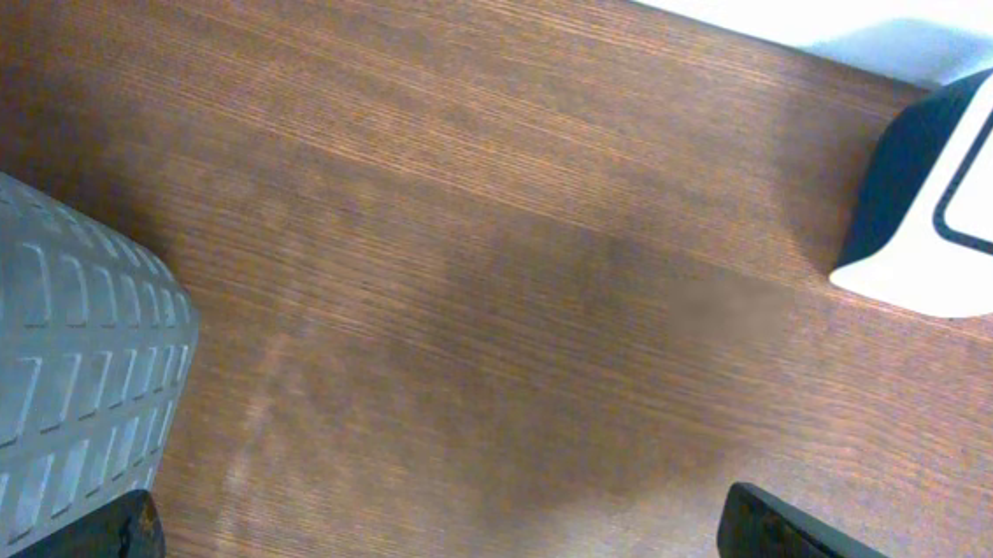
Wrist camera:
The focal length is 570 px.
Query: Horizontally speaking, is the scanner right of the tool tip? Answer in JSON.
Result: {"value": true}
Query: If I'm looking through this camera, how far away is the scanner in inches? Answer in JSON.
Result: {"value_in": 11.7}
